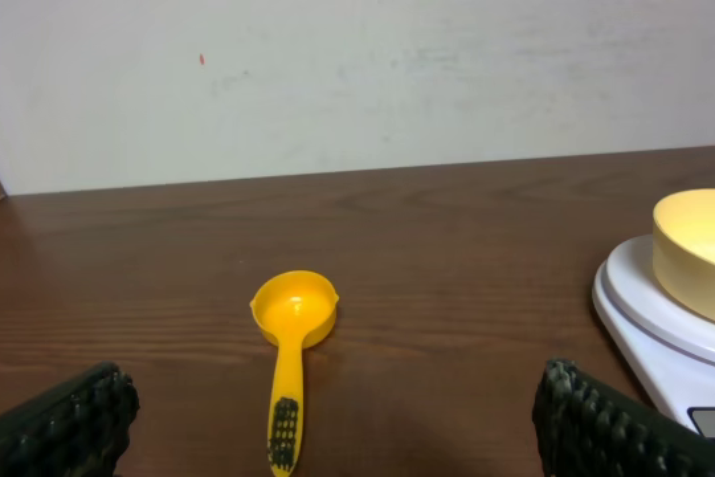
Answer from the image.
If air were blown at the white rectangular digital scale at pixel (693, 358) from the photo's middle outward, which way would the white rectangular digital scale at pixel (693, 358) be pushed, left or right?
Right.
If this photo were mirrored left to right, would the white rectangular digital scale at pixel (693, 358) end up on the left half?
Yes.
